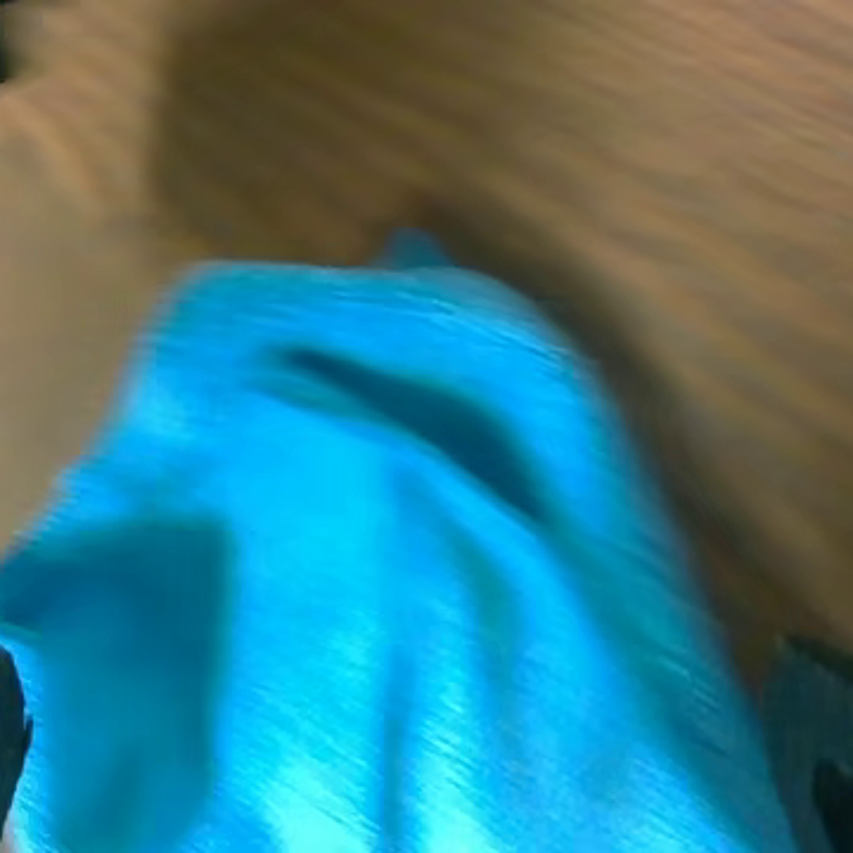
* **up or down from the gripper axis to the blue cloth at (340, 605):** Down.
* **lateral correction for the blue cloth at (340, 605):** 0.3 inches left.
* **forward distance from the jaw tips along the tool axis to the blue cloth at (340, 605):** 1.8 inches.
